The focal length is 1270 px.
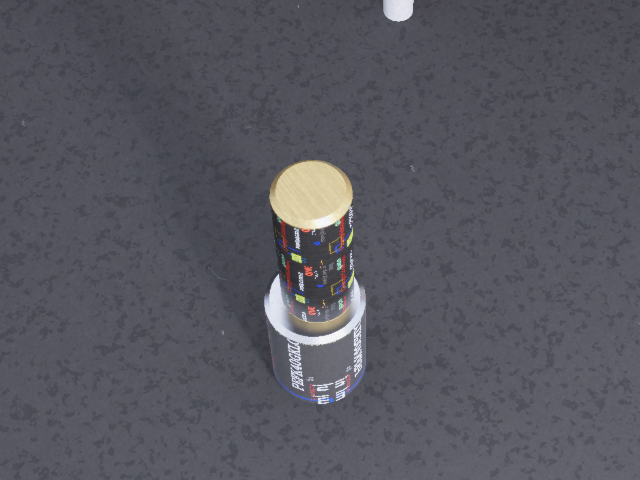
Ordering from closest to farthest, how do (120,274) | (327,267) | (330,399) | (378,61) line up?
(327,267)
(330,399)
(120,274)
(378,61)

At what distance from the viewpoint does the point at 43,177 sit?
1117mm

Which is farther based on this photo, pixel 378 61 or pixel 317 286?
pixel 378 61

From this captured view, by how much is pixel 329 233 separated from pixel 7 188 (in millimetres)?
417

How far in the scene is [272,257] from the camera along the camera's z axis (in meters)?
1.07

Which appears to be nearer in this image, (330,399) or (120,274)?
(330,399)

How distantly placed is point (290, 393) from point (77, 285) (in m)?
0.21

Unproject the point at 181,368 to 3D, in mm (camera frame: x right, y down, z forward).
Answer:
(-111, 103, 1014)

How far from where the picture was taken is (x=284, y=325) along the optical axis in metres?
0.91

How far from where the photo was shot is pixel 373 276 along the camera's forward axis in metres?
1.05

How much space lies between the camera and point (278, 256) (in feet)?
2.80

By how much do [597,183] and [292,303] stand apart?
343mm

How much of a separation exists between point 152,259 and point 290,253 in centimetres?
26.8

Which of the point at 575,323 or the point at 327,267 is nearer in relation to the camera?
the point at 327,267

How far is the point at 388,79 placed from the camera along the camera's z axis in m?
1.16

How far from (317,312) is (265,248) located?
192mm

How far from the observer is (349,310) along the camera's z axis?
912mm

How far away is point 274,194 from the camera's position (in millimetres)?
806

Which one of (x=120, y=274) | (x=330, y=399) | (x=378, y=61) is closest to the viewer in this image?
(x=330, y=399)

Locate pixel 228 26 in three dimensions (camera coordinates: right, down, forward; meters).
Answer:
(-0.087, -0.203, 1.202)

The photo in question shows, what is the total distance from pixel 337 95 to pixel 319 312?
1.058ft

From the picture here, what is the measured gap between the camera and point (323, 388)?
965 mm

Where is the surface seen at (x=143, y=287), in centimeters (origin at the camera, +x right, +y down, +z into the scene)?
(-14.7, 4.0, 105.5)
